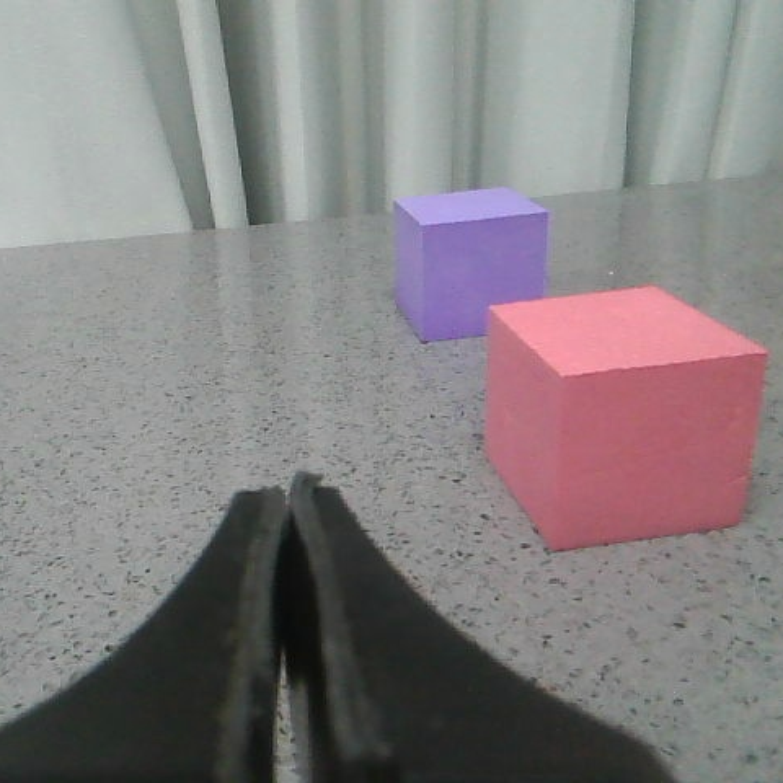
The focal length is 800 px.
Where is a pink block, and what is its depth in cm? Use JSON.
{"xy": [625, 398], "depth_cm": 22.4}
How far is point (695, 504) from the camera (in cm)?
24.1
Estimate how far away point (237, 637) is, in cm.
7.6
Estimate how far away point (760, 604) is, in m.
0.22
